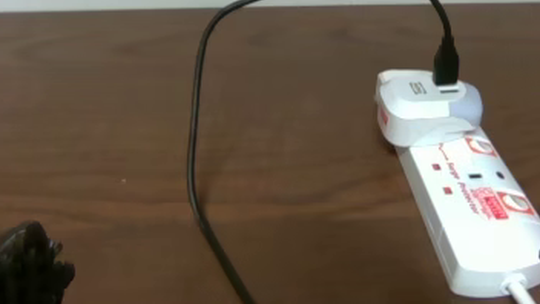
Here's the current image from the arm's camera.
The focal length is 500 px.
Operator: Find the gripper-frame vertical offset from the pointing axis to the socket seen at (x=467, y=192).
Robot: 11.5 cm down.
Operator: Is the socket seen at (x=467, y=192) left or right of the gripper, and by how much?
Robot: 10.5 cm to the right.
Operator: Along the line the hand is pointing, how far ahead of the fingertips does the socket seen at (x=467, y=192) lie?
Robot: 17.6 cm.
